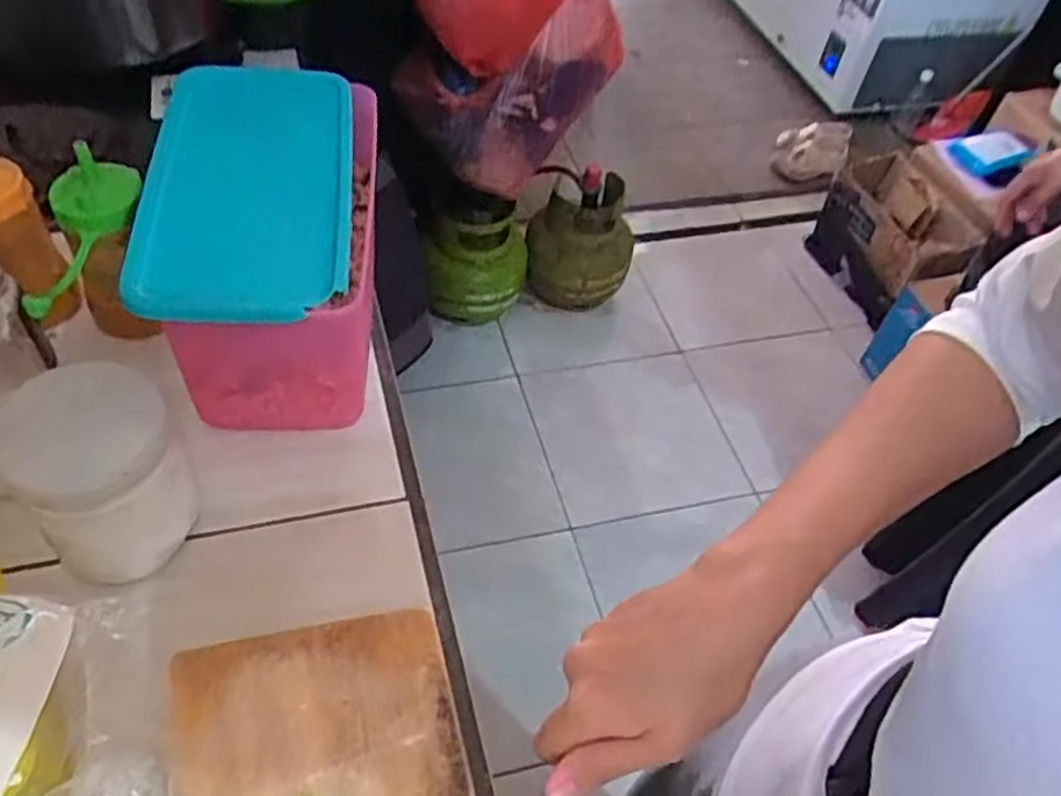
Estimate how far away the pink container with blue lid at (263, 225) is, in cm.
56.6
